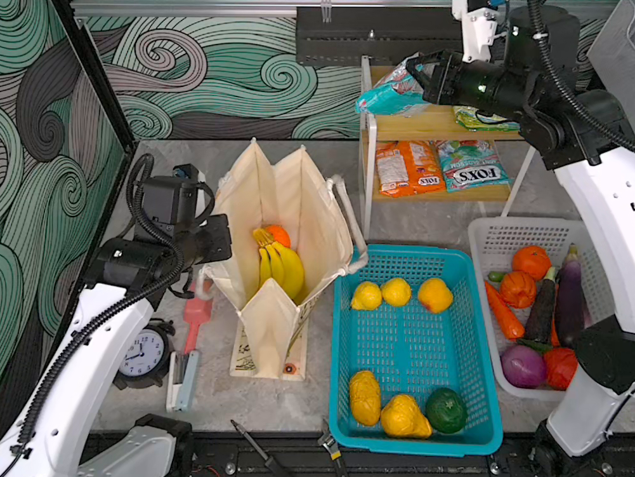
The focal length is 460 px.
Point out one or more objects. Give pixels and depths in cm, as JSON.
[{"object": "cream floral tote bag", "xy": [294, 227], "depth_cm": 104.3}, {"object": "orange tangerine", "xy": [278, 233], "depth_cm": 98.2}, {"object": "orange Fox's candy bag", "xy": [403, 168], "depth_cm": 93.3}]
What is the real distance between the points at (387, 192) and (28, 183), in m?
0.686
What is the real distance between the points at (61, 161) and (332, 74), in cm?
62.9
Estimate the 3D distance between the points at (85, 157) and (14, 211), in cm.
25.8
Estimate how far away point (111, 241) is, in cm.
51.9
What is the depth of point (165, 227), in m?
0.549
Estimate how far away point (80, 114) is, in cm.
104.9
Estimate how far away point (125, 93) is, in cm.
116.0
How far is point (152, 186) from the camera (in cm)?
55.4
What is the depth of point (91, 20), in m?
1.005
